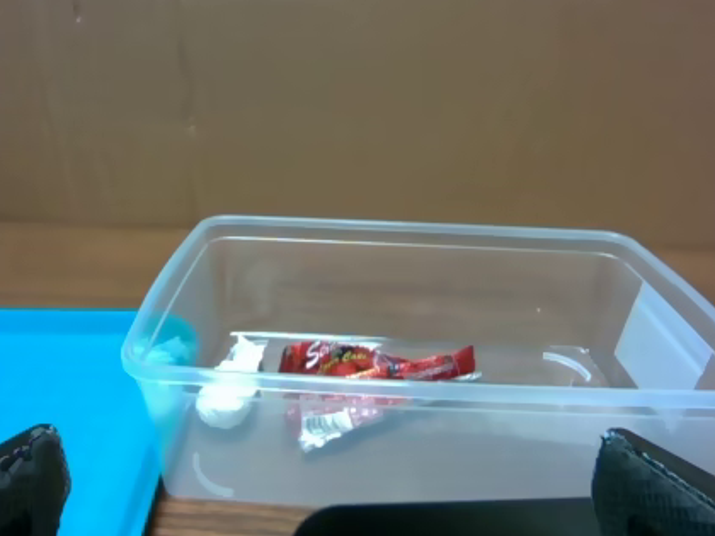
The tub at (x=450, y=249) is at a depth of 41.8 cm.
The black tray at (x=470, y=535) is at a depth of 26.4 cm.
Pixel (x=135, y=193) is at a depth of 61.2 cm.
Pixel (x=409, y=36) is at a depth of 54.1 cm.
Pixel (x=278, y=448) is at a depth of 27.4 cm.
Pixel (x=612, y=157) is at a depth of 60.6 cm.
